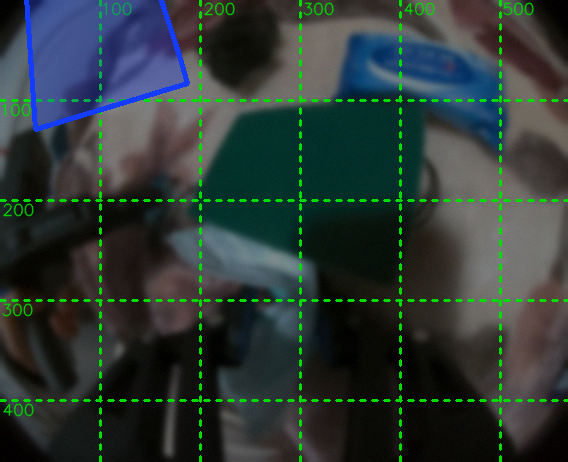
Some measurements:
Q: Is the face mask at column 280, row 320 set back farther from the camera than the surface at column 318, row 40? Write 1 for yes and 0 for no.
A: 0
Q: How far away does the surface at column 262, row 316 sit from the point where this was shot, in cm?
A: 10.8
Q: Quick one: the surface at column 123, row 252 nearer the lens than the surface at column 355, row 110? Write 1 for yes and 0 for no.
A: 0
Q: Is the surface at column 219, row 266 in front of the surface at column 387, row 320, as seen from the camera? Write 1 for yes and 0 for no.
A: 0
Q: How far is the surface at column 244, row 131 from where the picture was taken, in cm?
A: 14.9
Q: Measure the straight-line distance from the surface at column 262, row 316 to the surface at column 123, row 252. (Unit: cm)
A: 20.5
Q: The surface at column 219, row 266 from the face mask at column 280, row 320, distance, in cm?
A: 4.9
